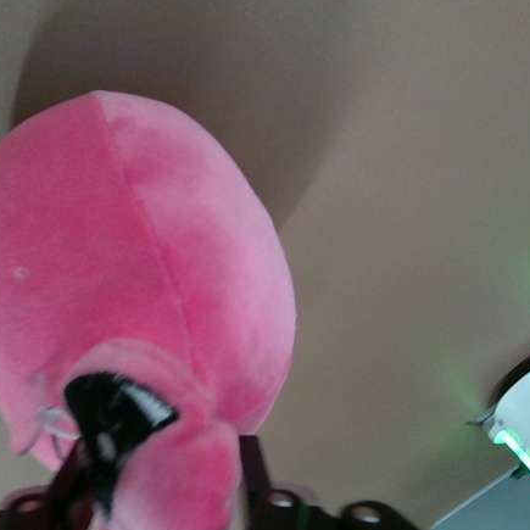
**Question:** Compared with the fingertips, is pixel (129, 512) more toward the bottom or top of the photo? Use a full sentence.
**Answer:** Pixel (129, 512) is nearer the bottom of the photo than the fingertips.

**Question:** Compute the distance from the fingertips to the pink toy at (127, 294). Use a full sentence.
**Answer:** From the end effector fingertips to the pink toy at (127, 294) it is 60 millimeters.

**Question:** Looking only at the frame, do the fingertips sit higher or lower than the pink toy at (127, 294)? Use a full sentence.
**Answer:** In the frame, the fingertips appear lower than the pink toy at (127, 294).

